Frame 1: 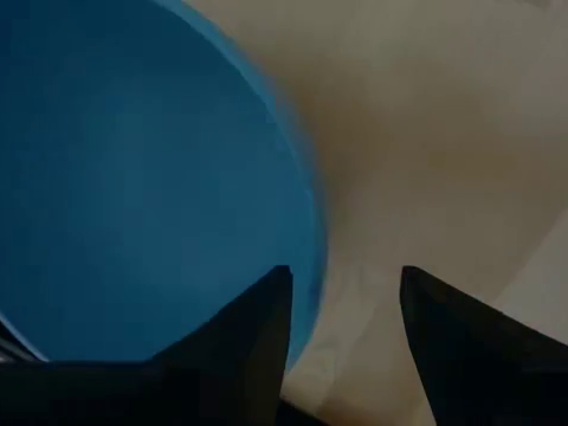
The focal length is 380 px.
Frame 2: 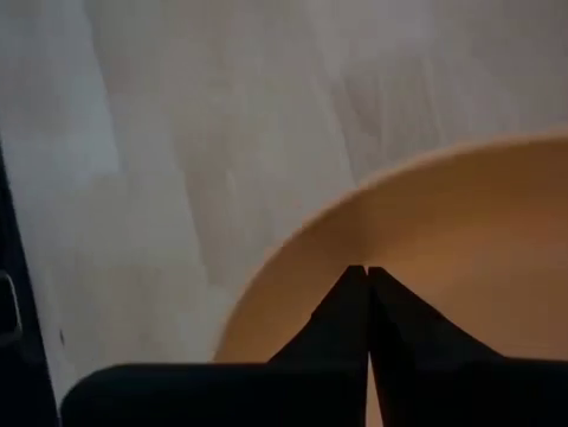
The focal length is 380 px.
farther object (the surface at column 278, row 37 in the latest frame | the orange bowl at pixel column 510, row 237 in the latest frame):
surface at column 278, row 37 in the latest frame
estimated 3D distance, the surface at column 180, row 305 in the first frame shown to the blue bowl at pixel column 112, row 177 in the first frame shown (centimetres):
6.5
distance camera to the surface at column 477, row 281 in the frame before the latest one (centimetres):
16.0
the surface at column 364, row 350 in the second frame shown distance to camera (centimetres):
6.1
